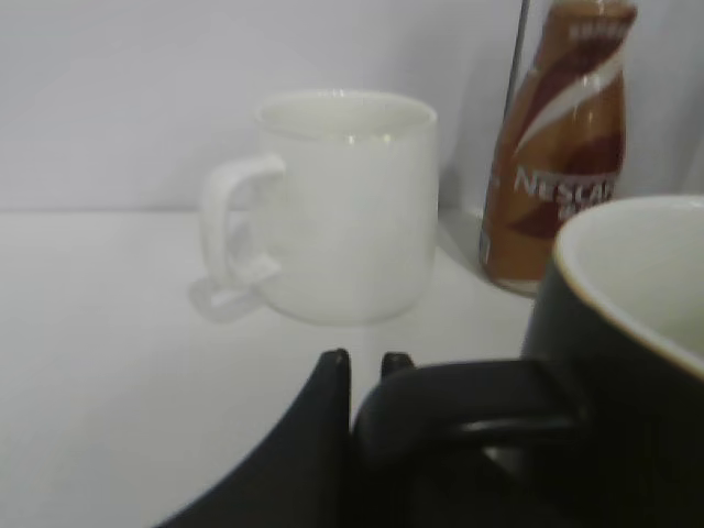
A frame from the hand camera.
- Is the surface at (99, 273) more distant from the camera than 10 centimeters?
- yes
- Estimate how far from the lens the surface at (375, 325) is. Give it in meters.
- 0.241 meters
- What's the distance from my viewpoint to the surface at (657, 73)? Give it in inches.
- 13.1 inches
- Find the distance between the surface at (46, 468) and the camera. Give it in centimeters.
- 16.9 centimeters
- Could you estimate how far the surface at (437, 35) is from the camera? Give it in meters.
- 0.309 meters
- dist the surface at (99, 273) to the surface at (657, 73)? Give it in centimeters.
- 33.9 centimeters
